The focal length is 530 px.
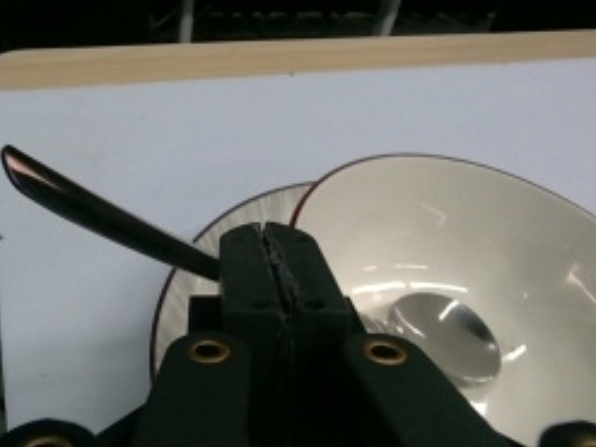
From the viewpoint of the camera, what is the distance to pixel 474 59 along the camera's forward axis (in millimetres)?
506

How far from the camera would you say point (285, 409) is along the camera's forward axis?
82 millimetres

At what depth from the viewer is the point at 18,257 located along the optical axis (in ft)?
0.692

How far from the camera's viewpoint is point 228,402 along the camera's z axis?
0.061 m

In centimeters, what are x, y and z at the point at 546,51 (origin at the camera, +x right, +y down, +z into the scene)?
(23.9, -16.7, 55.6)

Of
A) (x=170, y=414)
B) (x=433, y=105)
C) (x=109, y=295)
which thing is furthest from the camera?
(x=433, y=105)

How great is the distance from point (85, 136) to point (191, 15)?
140.1cm

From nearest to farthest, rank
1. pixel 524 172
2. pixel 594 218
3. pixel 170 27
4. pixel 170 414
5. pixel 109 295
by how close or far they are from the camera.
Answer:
pixel 170 414 < pixel 594 218 < pixel 109 295 < pixel 524 172 < pixel 170 27

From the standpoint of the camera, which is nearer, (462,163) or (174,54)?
(462,163)

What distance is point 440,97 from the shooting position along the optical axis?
0.397 m

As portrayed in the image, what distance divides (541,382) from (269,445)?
0.451 ft

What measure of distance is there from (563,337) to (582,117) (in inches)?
11.31

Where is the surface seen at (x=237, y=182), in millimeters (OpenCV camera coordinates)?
(-33, -22, 282)

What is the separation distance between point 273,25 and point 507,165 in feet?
5.809

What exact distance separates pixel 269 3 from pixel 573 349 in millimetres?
1985

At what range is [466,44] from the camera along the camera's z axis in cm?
53.7

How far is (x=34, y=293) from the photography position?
20.1 centimetres

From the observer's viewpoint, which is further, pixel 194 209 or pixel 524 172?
pixel 524 172

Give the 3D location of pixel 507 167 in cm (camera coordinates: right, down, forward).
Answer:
(12.8, -3.4, 35.0)

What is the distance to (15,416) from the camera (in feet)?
0.541

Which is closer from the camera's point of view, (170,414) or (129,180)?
(170,414)

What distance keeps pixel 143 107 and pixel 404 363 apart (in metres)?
0.278

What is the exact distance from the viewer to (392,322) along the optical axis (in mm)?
181
